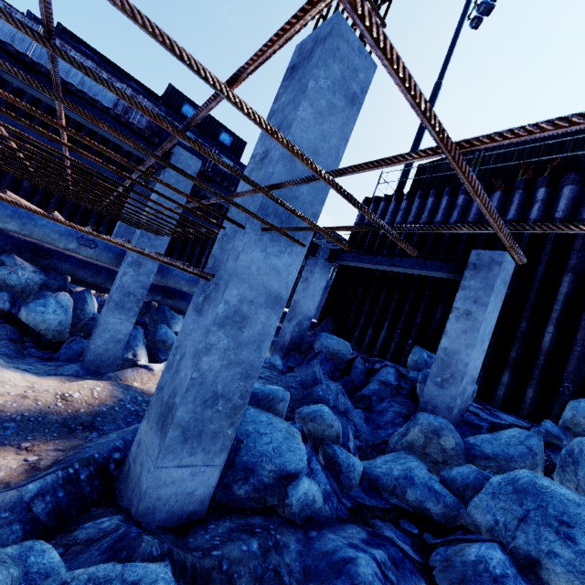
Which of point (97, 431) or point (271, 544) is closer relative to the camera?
point (271, 544)

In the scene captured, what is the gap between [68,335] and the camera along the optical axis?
6.94 m

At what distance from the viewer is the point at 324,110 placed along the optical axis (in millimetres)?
2568

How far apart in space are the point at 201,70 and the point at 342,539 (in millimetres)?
3226

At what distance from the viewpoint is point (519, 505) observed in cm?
276

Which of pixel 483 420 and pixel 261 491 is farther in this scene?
pixel 483 420

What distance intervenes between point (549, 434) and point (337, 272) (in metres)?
8.18

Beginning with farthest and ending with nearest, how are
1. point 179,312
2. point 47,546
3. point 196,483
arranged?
point 179,312, point 196,483, point 47,546

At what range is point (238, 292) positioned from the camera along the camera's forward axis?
7.81ft

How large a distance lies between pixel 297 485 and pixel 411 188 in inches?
524

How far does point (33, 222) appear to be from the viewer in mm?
6762

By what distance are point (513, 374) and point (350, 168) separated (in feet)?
26.2

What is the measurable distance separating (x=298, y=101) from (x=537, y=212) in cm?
803

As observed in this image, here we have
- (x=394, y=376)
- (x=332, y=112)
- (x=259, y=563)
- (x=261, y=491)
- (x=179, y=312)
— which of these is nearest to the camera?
(x=259, y=563)

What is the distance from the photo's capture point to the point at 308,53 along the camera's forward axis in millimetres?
2656

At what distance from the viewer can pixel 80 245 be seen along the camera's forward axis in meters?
7.35

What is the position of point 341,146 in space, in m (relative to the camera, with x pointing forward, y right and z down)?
(2.75, 0.46, -1.37)

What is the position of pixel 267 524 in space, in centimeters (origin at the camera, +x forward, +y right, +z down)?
(249, -21, 197)

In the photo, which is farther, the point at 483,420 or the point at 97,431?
the point at 483,420

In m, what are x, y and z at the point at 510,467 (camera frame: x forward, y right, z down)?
(3.96, 2.95, 2.37)

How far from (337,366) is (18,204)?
7655 millimetres

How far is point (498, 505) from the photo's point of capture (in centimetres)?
288

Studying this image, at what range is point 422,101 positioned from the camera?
613mm
